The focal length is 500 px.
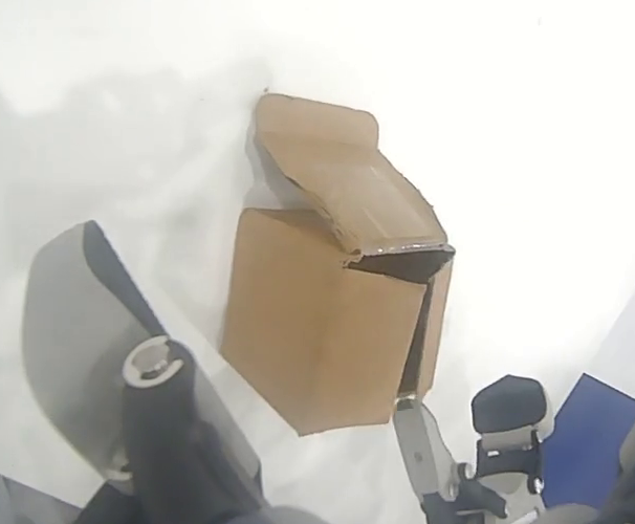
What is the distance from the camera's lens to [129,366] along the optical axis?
0.094 metres

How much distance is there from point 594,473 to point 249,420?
501mm

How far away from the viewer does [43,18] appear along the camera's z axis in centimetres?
19.5

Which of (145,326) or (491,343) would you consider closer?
(145,326)

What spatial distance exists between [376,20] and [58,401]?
0.247 m

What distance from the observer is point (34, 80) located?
0.658ft

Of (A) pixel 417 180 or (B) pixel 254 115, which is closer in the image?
(B) pixel 254 115

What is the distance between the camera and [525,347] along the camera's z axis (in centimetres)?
50.3

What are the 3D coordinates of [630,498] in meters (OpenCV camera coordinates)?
(0.043, 0.034, 0.064)

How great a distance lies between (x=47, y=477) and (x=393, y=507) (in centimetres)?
29.1

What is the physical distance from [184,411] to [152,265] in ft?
0.571

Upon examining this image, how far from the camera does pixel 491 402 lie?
35.3cm

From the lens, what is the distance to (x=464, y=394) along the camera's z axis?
45.9 centimetres

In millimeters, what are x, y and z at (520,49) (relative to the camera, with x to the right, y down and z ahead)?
(149, -160, 347)

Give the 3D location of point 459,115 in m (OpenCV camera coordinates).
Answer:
(0.096, -0.101, 0.333)

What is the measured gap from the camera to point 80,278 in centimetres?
10.6

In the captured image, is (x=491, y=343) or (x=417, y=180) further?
(x=491, y=343)

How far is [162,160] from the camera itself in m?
0.236

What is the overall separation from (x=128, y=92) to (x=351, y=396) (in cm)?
16.1

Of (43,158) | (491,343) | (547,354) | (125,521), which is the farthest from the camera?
(547,354)

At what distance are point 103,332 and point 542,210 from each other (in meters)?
0.421

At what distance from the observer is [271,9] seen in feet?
0.780

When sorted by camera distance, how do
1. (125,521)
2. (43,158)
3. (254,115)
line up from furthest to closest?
1. (254,115)
2. (43,158)
3. (125,521)
